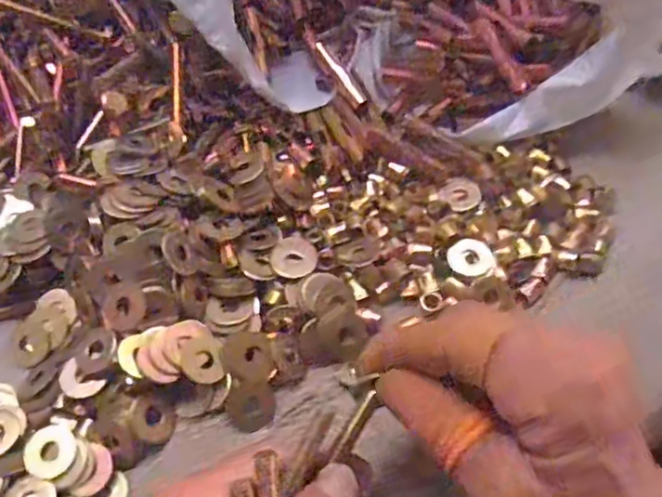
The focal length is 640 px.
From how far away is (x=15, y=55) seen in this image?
358 mm

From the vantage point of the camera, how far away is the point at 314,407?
28.0cm

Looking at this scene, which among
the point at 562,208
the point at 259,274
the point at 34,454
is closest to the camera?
the point at 34,454

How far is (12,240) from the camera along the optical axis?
0.30 metres

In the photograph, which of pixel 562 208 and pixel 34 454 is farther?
pixel 562 208

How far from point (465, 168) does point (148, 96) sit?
0.568 feet

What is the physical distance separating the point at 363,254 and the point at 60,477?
0.541 feet

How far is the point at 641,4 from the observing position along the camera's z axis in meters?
0.30

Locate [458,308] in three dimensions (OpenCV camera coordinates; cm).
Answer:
(5.8, 2.7, 29.5)

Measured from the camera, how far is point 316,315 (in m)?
0.29

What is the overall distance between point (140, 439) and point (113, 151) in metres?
0.14

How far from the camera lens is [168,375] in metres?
0.27

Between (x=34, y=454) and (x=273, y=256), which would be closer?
(x=34, y=454)

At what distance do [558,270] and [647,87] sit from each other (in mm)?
127

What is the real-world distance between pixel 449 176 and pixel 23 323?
0.23 m

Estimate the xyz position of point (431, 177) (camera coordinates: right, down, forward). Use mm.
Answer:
(52, -37, 338)

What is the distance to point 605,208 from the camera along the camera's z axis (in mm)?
330

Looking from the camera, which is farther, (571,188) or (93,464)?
(571,188)

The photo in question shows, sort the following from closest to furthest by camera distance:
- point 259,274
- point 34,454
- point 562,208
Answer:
1. point 34,454
2. point 259,274
3. point 562,208

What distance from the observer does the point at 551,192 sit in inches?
13.06

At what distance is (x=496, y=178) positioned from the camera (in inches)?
13.22

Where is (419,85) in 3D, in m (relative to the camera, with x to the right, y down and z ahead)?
(0.049, -0.091, 0.363)

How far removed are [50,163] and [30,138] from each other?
2.0 cm
